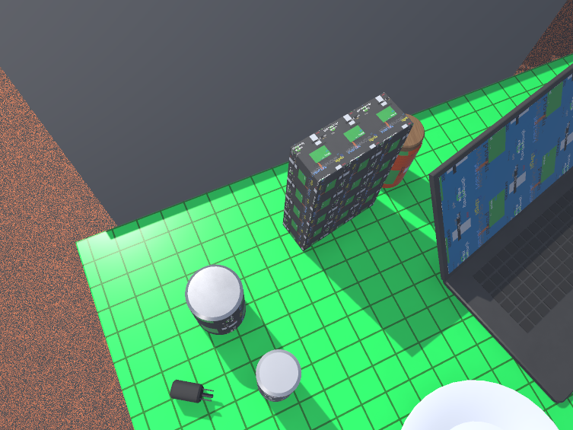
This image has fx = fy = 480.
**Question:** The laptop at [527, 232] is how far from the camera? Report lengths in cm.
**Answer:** Approximately 76.9 centimeters

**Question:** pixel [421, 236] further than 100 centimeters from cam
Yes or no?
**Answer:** No

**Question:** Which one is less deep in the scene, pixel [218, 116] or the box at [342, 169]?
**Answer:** The box at [342, 169]

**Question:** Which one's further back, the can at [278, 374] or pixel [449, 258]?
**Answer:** Pixel [449, 258]

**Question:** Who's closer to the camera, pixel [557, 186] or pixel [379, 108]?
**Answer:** Pixel [379, 108]

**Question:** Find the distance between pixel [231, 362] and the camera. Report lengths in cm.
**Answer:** Approximately 68.1 centimeters

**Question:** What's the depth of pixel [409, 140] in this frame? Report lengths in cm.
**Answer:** Approximately 68.9 centimeters

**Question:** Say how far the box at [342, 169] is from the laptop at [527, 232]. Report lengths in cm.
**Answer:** Approximately 40.2 centimeters

